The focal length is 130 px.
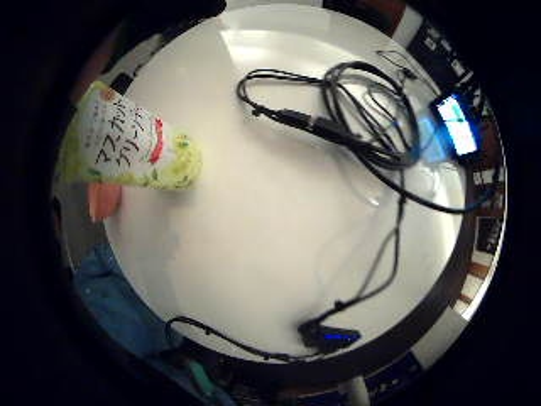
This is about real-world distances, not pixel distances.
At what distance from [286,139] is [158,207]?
199 millimetres

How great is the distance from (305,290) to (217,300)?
0.12m

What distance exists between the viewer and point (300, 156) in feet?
0.42

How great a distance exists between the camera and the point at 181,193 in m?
0.14

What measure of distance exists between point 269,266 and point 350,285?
0.331ft

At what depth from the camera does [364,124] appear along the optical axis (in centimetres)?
11.8

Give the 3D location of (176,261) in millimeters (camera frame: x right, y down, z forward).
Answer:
(-138, 93, 138)

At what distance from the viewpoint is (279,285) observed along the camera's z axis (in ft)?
0.41

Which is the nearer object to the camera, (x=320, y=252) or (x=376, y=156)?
(x=376, y=156)

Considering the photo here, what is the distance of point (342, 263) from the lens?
11.9 centimetres

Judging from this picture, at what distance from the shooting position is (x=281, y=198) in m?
0.13

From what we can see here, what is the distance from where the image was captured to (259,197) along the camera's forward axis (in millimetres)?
131

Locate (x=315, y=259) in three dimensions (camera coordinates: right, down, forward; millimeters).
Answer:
(43, 68, 123)

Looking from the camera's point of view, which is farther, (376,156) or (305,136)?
(305,136)

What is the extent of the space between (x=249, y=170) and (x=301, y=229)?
0.270 feet

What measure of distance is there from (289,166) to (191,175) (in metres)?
0.11

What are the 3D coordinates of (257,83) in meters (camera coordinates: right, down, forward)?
(-0.023, -0.151, 0.136)

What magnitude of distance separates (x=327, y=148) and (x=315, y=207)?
0.07 meters

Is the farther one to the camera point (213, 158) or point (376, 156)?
point (213, 158)

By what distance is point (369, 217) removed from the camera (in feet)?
0.39

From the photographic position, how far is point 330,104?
126 millimetres
